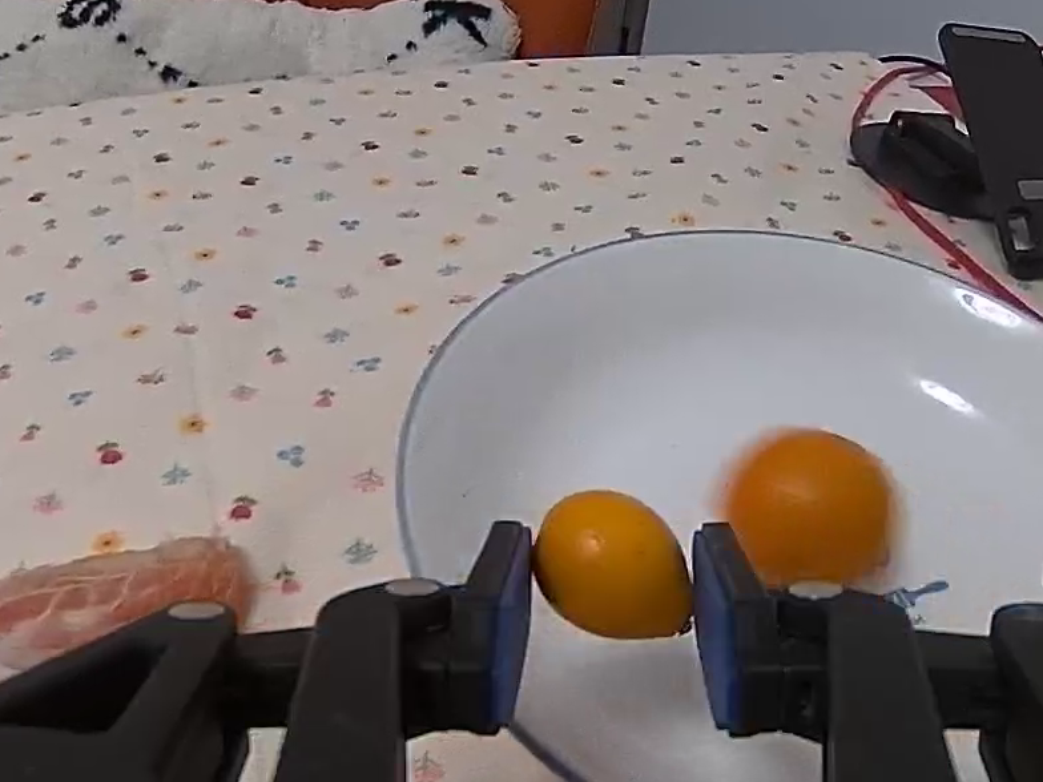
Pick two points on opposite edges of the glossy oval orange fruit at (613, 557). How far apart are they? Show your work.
Physical size: about 2.3 cm
Edges: (613, 491), (613, 639)
Size in pixels = 639 - 491 = 148 px
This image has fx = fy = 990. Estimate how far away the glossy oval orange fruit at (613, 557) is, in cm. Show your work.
Depth = focal length * physical size / size in pixels = 990 * 2.3 / 148 = 15.4 cm
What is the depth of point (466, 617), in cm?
11.0
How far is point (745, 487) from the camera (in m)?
0.21
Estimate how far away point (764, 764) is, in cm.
19.2
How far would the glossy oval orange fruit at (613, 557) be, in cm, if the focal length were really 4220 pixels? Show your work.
Depth = focal length * physical size / size in pixels = 4220 * 2.3 / 148 = 65.6 cm
